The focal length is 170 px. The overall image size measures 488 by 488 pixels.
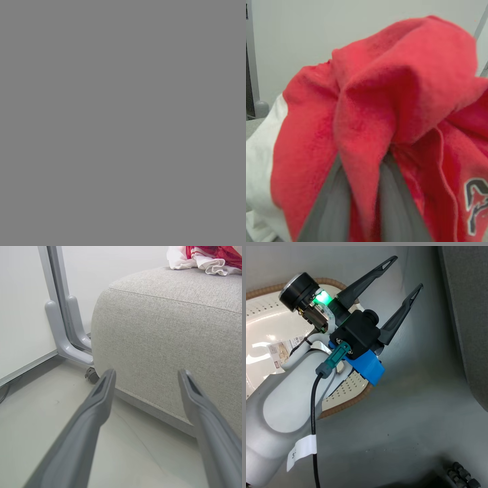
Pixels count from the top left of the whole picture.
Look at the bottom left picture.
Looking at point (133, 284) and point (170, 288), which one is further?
point (133, 284)

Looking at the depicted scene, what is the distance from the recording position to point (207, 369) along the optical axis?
0.231 m

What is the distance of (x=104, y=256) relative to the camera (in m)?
0.636

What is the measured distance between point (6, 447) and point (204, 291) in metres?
0.546

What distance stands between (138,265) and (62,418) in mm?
768

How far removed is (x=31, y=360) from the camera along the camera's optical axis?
56.6 cm

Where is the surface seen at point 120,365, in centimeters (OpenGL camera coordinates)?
(0.0, 0.2, -35.4)

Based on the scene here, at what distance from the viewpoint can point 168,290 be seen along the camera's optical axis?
0.850 ft

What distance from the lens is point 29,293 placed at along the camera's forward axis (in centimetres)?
48.8

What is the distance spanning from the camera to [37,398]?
560 mm

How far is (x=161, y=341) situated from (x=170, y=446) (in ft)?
0.942

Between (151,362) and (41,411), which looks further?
(41,411)

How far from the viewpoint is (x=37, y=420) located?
496 mm

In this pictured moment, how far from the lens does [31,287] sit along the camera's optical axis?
0.486 metres

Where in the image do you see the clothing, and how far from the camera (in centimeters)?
(226, 256), 26.1 centimeters

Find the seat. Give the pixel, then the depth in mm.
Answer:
(239, 346), 194 mm

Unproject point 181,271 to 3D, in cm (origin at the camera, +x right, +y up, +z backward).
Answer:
(11.9, 19.3, -30.7)

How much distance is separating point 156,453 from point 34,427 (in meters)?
0.326

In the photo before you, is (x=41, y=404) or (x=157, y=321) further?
(x=41, y=404)
